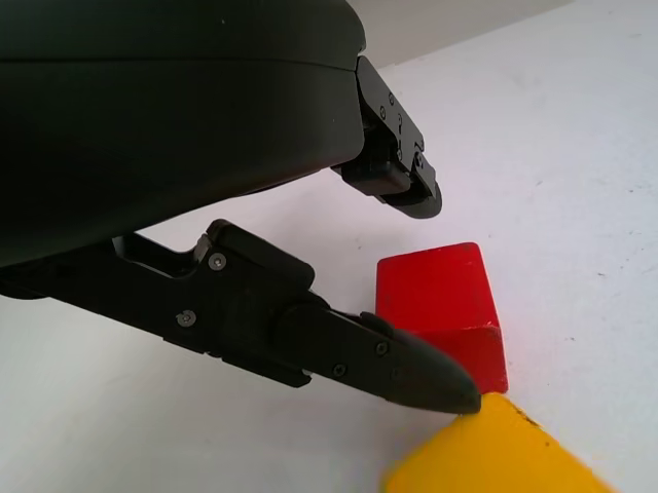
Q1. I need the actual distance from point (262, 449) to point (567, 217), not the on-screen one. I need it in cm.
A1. 19

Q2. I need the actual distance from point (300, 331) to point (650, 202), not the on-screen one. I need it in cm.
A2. 19

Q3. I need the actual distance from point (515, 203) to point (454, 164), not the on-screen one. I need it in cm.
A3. 6

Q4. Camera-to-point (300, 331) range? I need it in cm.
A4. 9

